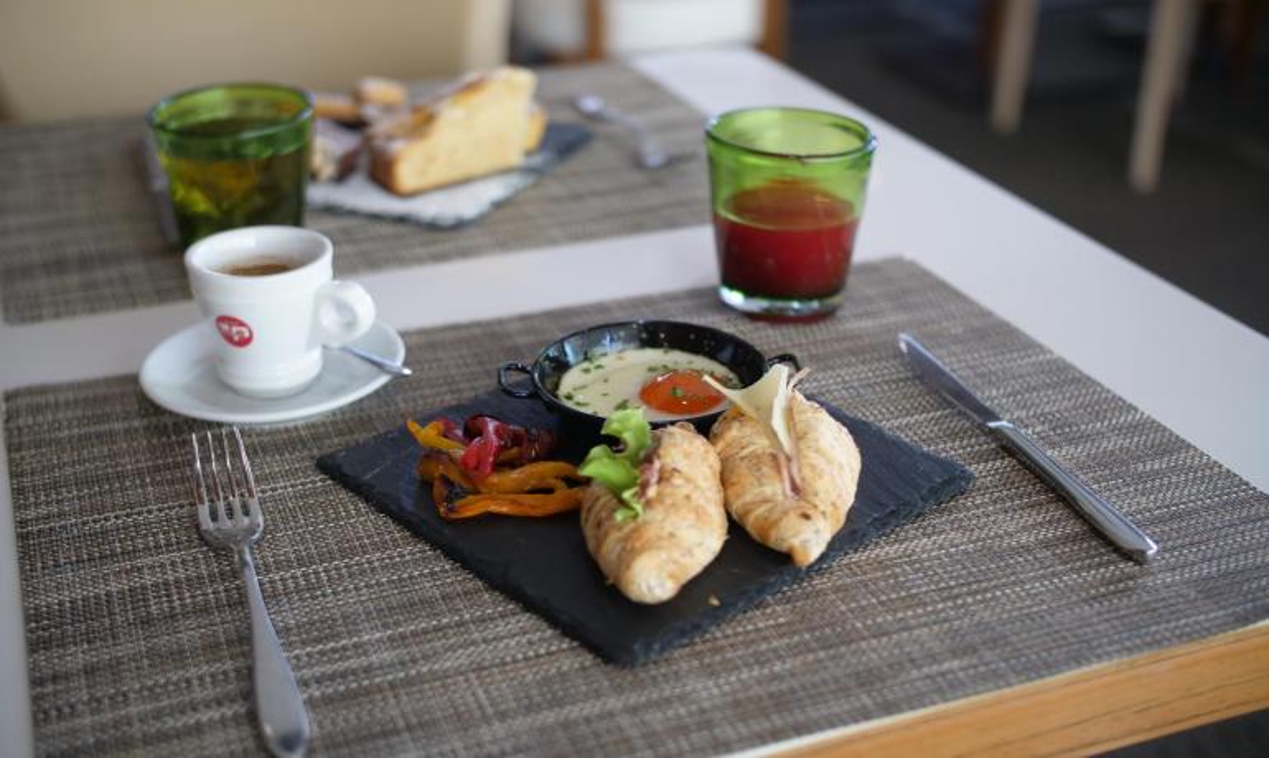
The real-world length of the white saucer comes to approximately 11.5 cm.
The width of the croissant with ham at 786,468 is 5.1 cm.
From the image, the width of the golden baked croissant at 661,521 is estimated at 5.2 cm.
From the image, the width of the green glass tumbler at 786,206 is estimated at 7.0 cm.
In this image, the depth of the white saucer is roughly 86.8 cm.
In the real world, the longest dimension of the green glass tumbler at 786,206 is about 9.9 cm.
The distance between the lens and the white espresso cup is 85.1 cm.
